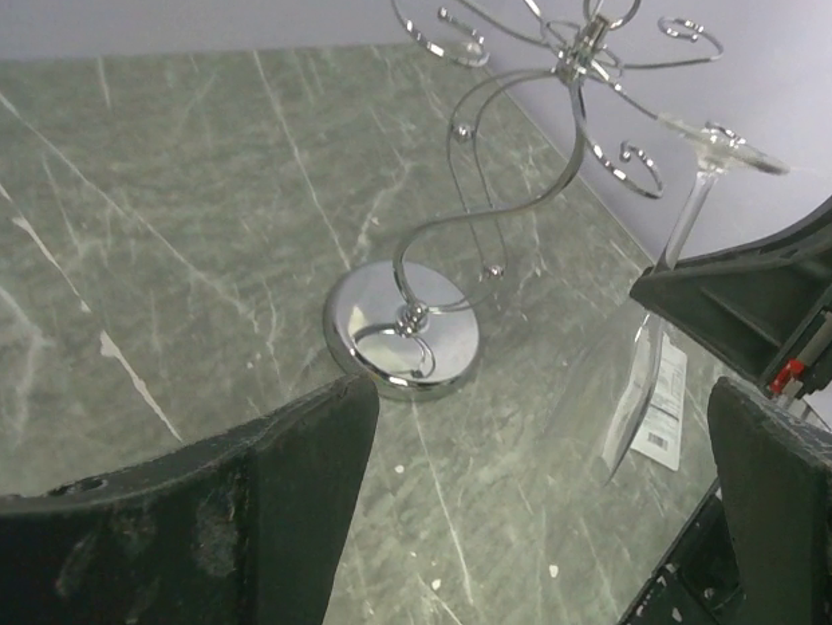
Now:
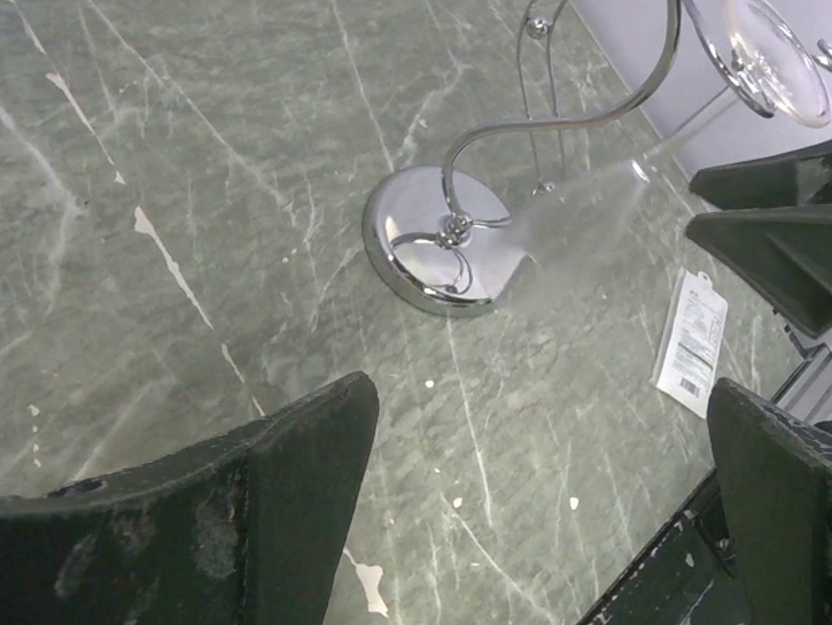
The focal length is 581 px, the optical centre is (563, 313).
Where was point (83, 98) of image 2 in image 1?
[48, 237]
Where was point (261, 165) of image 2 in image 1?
[222, 278]
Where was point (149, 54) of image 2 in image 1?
[110, 188]
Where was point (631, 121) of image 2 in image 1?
[575, 194]
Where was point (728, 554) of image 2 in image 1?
[714, 604]
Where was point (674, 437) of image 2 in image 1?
[648, 493]
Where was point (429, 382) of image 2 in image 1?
[399, 468]
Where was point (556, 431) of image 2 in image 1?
[529, 500]
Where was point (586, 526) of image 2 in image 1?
[567, 592]
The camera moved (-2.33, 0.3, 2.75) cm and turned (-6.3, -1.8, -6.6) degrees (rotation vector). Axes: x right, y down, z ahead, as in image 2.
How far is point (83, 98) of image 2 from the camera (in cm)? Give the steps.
Same point in image 1: (48, 237)
Lens distortion: too large to triangulate
Depth by eye ≈ 40.3 cm
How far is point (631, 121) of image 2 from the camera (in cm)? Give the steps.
Same point in image 1: (575, 194)
Lens distortion: small
Corrected for the turn = (575, 194) rotated by (6.3, 1.8, 6.6) degrees = (612, 129)
Shift in x = 612 - 631 = -19 px
Pixels from centre = 612 - 563 = 49 px
Depth = (focal length × move right - pixels from centre × move ahead) / shift = (581 × (-2.33) - 49 × 2.75) / (-19) = (-1353.73 - 134.75) / (-19) = -1488.48 / (-19) = 78.3 cm
